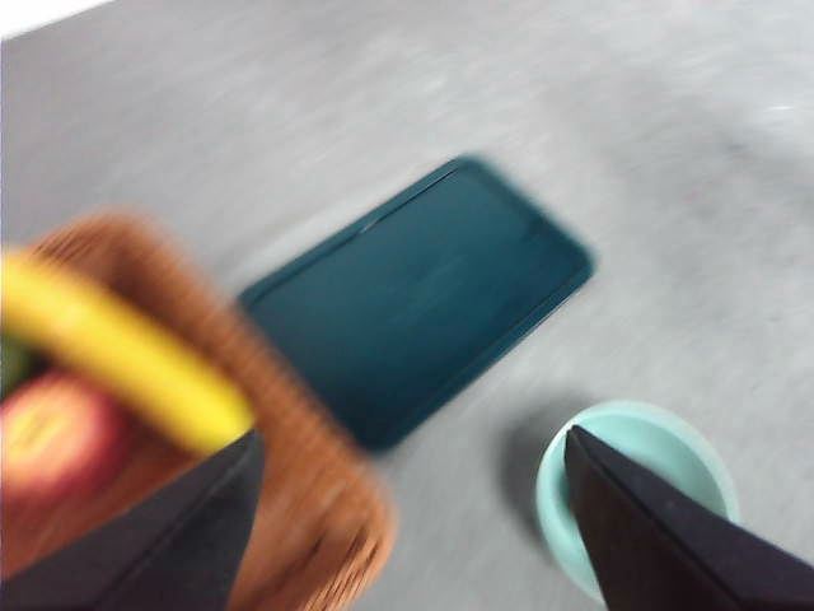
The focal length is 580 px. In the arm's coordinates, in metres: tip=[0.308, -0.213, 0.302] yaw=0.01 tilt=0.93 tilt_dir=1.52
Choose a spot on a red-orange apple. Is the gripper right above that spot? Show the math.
Red-orange apple: pixel (66, 438)
Going straight down, the gripper lands at: (386, 596)
Gap right in the image ≈ -0.171 m
Gap up in the image ≈ 0.066 m
Image right, in the arm's axes = (cos(yaw), sin(yaw)) = (cos(0.01), sin(0.01)) = (1.000, 0.010)
Image up, in the arm's axes = (-sin(yaw), cos(yaw)) = (-0.010, 1.000)
Move = gap right · image right + gap up · image up = -0.171 · (1.000, 0.010) + 0.066 · (-0.010, 1.000) = (-0.172, 0.064) m
Target = tip + move = (0.308, -0.213) + (-0.172, 0.064) = (0.136, -0.149) m
Length of the move = √((-0.172)² + 0.064²) = 0.184 m
Lined up (within 0.02 m)? 0.184 ≥ 0.02, so no
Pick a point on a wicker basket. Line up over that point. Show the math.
Wicker basket: pixel (321, 541)
Going straight down, the gripper lands at: (386, 596)
Gap right in the image ≈ -0.041 m
Gap up in the image ≈ 0.027 m
Image right, in the arm's axes = (cos(yaw), sin(yaw)) = (cos(0.01), sin(0.01)) = (1.000, 0.010)
Image up, in the arm's axes = (-sin(yaw), cos(yaw)) = (-0.010, 1.000)
Move = gap right · image right + gap up · image up = -0.041 · (1.000, 0.010) + 0.027 · (-0.010, 1.000) = (-0.041, 0.027) m
Target = tip + move = (0.308, -0.213) + (-0.041, 0.027) = (0.267, -0.186) m
Length of the move = √((-0.041)² + 0.027²) = 0.049 m
Lined up before the move (within 0.02 m)? 0.049 ≥ 0.02, so no
